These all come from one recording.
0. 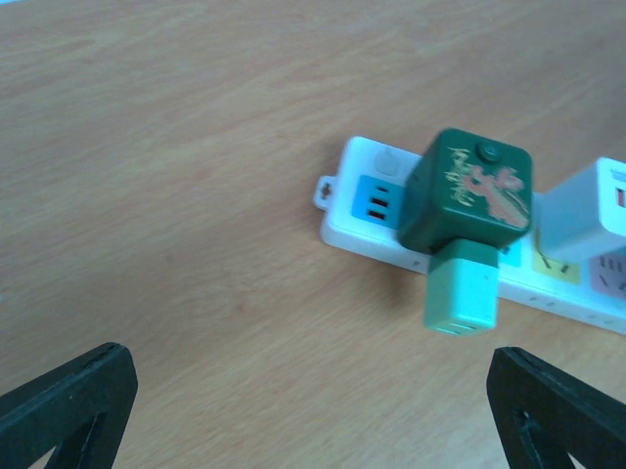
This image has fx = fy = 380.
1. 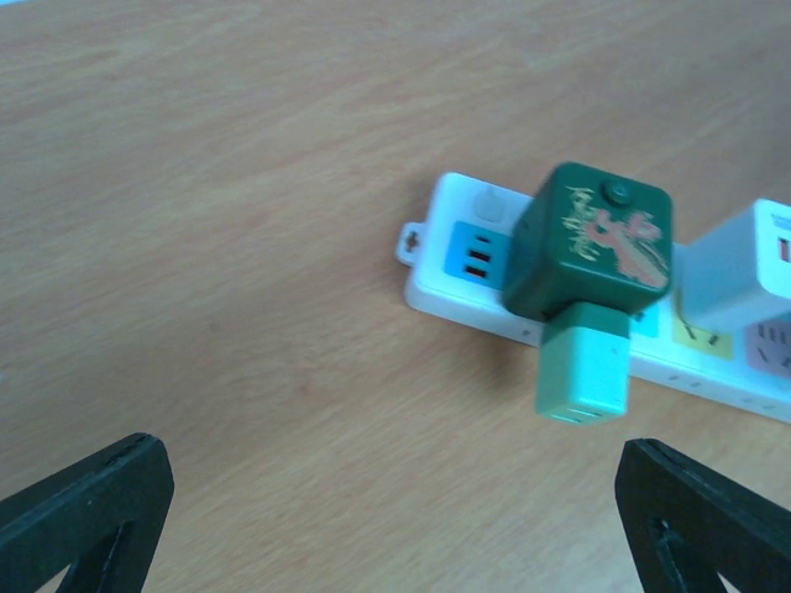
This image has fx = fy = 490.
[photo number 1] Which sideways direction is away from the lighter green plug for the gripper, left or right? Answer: left
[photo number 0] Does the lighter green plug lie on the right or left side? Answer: right
